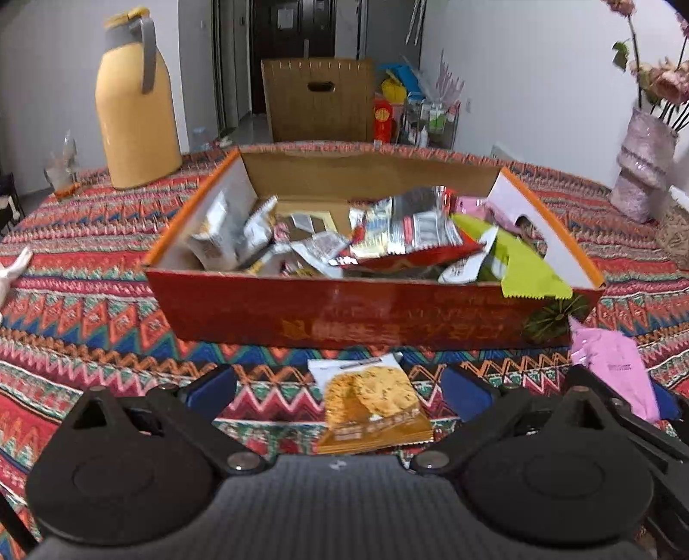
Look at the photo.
the red cardboard box at (370, 310) range from camera - 18.9 centimeters
how much farther the yellow thermos at (134, 112) is than the golden cookie packet at (370, 405) - 20.4 centimeters
the point at (525, 271) camera distance - 17.7 centimeters
closer one (the point at (330, 357), the point at (382, 284)) - the point at (382, 284)
camera depth of the point at (162, 72) - 36.9 centimeters
the point at (403, 91) camera distance - 211.2 centimeters
the point at (216, 120) distance from viewpoint - 292.7 centimeters
